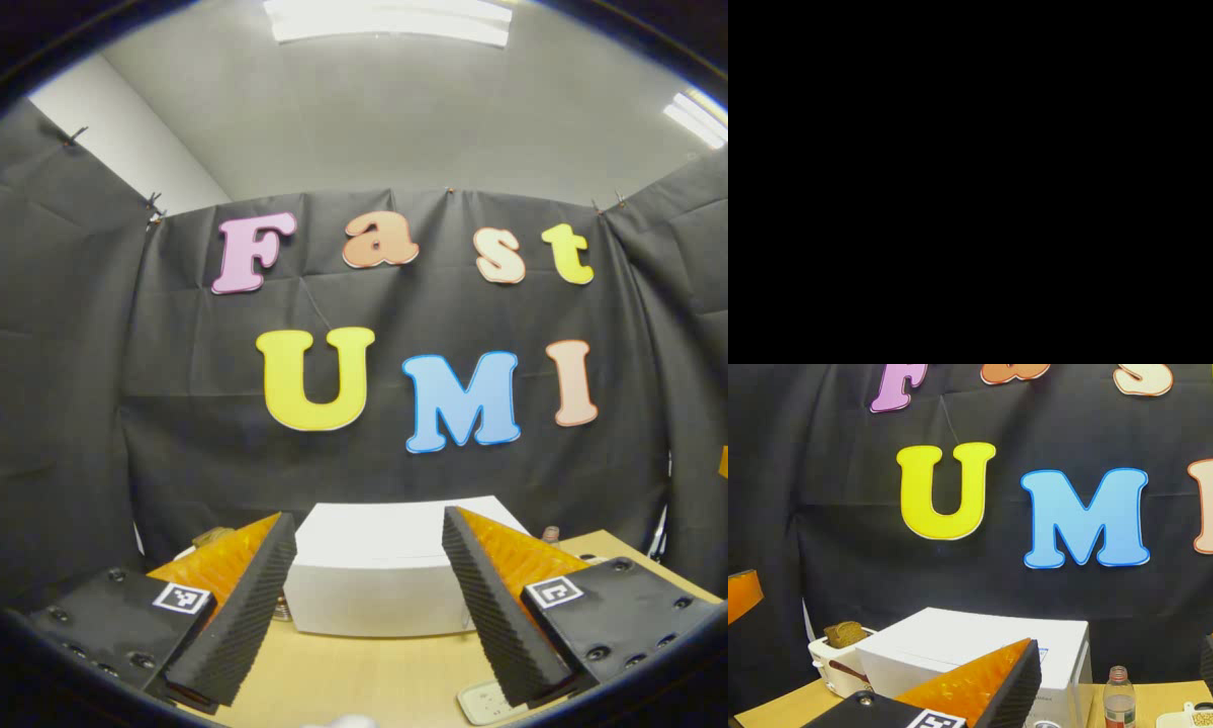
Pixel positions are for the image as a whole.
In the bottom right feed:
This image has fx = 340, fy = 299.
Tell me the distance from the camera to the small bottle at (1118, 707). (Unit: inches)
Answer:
Close to 18.2 in.
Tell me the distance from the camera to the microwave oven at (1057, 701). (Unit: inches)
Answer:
Close to 16.4 in.
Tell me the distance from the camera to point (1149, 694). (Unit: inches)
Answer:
Close to 24.5 in.
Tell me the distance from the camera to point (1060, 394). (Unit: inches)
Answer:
Close to 32.1 in.
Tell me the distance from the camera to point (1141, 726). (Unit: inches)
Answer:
Close to 20.5 in.
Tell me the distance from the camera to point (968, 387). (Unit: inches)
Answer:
Close to 36.5 in.
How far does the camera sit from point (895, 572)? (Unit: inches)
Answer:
The depth is 41.2 in.
